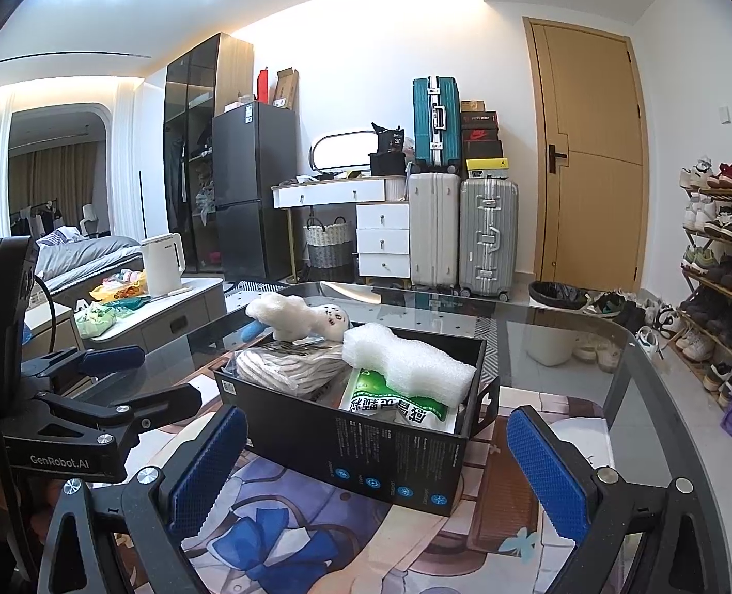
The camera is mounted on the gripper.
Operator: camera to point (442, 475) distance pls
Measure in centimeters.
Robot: ~14.9 centimeters.
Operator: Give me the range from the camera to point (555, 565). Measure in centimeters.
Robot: ~10.7 centimeters.
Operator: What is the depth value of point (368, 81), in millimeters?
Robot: ~2041 millimeters.
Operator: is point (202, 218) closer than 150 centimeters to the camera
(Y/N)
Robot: N.
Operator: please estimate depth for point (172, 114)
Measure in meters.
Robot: ~2.235 meters.
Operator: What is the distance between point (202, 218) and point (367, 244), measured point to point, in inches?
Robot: ~62.7 inches.
